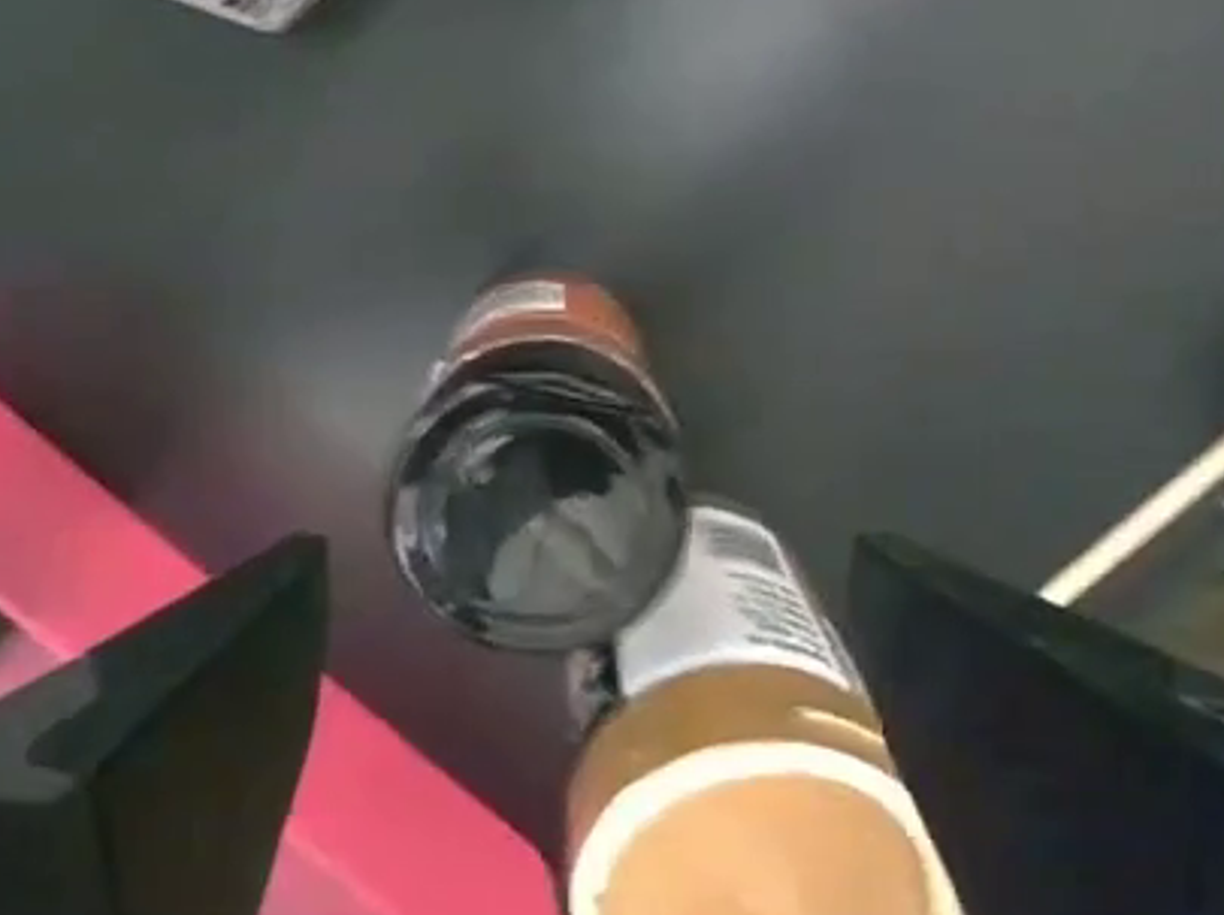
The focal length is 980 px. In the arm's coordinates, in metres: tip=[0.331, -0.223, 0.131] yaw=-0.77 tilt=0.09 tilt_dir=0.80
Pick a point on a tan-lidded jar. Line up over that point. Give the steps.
Tan-lidded jar: pixel (754, 816)
Going straight down, the gripper lands at: (577, 485)
Gap right in the picture ~ 0.025 m
Gap up in the picture ~ -0.048 m
Picture right, in the arm's axes = (cos(yaw), sin(yaw)) = (cos(-0.77), sin(-0.77)) = (0.718, -0.696)
Picture up, in the arm's axes = (-sin(yaw), cos(yaw)) = (0.696, 0.718)
Move = gap right * picture right + gap up * picture up = 0.025 * (0.718, -0.696) + (-0.048) * (0.696, 0.718) = (-0.015, -0.052) m
New position = tip + move = (0.331, -0.223) + (-0.015, -0.052) = (0.316, -0.275) m
Length of the move = sqrt((-0.015)**2 + (-0.052)**2) = 0.054 m
Lined up before the move (within 0.02 m)? 0.054 >= 0.02, so no
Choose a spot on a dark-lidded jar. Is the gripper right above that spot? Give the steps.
Dark-lidded jar: pixel (539, 502)
Going straight down, the gripper lands at: (577, 485)
Gap right in the picture ~ -0.006 m
Gap up in the picture ~ -0.003 m
Picture right, in the arm's axes = (cos(yaw), sin(yaw)) = (cos(-0.77), sin(-0.77)) = (0.718, -0.696)
Picture up, in the arm's axes = (-sin(yaw), cos(yaw)) = (0.696, 0.718)
Move = gap right * picture right + gap up * picture up = -0.006 * (0.718, -0.696) + (-0.003) * (0.696, 0.718) = (-0.006, 0.002) m
New position = tip + move = (0.331, -0.223) + (-0.006, 0.002) = (0.325, -0.221) m
Length of the move = sqrt((-0.006)**2 + 0.002**2) = 0.006 m
Lined up (within 0.02 m)? 0.006 < 0.02, so yes
